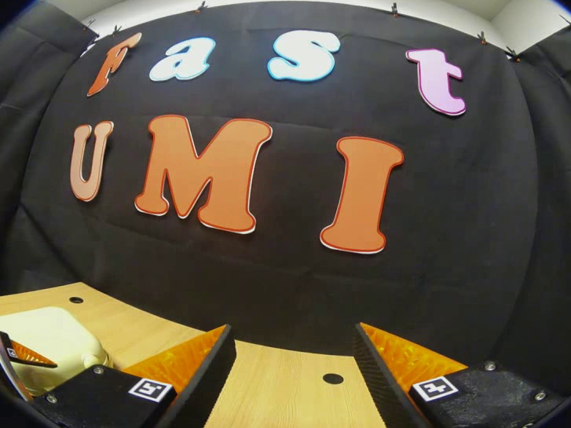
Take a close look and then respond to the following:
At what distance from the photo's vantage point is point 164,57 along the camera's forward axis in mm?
669

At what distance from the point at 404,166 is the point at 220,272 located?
22.89 inches

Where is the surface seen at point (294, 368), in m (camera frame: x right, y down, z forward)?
(0.021, 0.474, 0.572)

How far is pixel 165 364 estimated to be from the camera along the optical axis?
8.9 centimetres

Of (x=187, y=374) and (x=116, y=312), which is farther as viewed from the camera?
(x=116, y=312)

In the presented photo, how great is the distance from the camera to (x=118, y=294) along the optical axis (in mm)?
740

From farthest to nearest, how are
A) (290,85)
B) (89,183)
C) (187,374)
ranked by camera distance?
1. (89,183)
2. (290,85)
3. (187,374)

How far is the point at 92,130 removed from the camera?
705mm

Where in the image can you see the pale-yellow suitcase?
(57,339)

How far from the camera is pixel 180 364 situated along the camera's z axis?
91 millimetres

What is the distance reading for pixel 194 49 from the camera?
65.4cm

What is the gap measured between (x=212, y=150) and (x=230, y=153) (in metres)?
0.053

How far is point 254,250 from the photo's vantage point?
0.644m

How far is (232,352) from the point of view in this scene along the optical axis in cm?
13.5

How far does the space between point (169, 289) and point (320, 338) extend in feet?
1.576

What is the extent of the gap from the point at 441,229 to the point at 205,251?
0.637 metres

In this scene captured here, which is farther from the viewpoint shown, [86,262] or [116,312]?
[86,262]

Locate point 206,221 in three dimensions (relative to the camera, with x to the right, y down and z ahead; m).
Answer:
(-0.208, 0.021, 0.647)
